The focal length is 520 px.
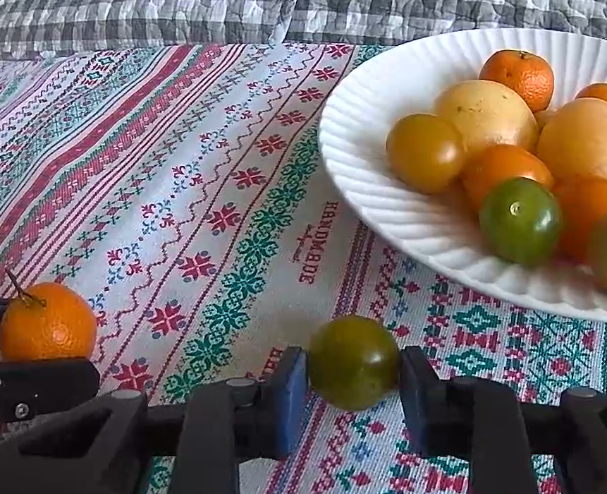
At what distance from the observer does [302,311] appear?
0.20m

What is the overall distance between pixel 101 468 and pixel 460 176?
0.16 metres

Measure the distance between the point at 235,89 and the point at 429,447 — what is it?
272 millimetres

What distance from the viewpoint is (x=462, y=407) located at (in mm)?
94

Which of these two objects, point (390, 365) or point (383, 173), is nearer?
point (390, 365)

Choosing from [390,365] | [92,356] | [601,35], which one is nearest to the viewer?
[390,365]

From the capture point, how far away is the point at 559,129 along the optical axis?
0.601 ft

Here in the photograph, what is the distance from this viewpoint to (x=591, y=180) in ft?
0.52

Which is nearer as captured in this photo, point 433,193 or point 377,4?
point 433,193

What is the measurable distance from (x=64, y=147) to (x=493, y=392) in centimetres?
30.0

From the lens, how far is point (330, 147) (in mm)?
199

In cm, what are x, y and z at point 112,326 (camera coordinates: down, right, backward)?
(3.2, -7.7, -19.9)

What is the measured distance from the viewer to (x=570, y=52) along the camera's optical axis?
256mm

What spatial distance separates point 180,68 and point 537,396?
32.8 centimetres

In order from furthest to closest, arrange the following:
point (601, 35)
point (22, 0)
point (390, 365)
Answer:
1. point (22, 0)
2. point (601, 35)
3. point (390, 365)

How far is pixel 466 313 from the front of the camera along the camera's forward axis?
0.18 meters

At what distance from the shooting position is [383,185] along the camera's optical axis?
0.638 feet

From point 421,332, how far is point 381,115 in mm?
105

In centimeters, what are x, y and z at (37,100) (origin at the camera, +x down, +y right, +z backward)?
(-11.6, -21.8, -37.4)

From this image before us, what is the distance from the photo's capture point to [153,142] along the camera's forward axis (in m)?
0.29

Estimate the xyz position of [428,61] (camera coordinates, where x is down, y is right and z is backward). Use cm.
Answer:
(-9.8, 6.5, -25.9)

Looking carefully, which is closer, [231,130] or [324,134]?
[324,134]

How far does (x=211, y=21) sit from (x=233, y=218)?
21.3 cm
